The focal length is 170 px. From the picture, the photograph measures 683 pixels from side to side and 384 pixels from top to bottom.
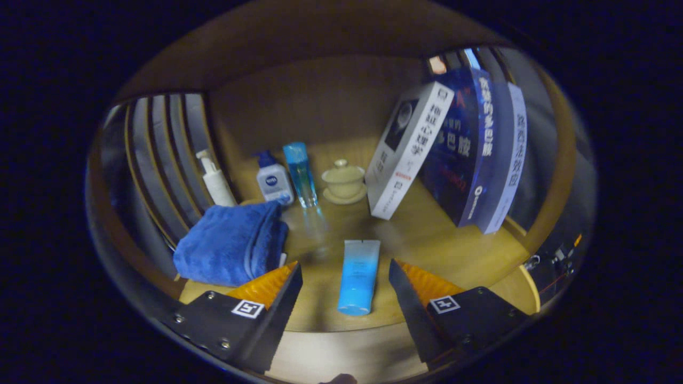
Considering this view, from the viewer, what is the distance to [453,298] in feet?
0.210

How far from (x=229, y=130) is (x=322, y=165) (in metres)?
0.245

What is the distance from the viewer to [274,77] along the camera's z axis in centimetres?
25.5

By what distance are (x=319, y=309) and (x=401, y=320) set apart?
8.7 cm

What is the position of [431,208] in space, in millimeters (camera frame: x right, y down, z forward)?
(151, 19, 281)

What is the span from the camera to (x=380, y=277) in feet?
0.593

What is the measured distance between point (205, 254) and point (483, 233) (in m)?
0.391

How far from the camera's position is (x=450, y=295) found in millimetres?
67

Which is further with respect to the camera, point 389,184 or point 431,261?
point 389,184

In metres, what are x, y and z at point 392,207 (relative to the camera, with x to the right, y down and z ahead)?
(0.073, 0.015, 0.263)

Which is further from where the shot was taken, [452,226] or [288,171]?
[288,171]

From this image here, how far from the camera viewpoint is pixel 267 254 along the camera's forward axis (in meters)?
0.182

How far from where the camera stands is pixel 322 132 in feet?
1.133

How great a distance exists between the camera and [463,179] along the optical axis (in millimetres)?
204

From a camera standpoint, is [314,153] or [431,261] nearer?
[431,261]

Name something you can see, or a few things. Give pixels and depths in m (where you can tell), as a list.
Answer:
- wooden countertop (443, 240): 0.212 m
- saucer (343, 201): 0.323 m
- light blue tube (358, 276): 0.160 m
- white pump bottle (216, 180): 0.275 m
- clear blue bottle (300, 173)
- folded blue towel (232, 242): 0.177 m

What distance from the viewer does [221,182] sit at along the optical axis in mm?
287

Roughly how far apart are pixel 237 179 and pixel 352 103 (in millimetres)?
343
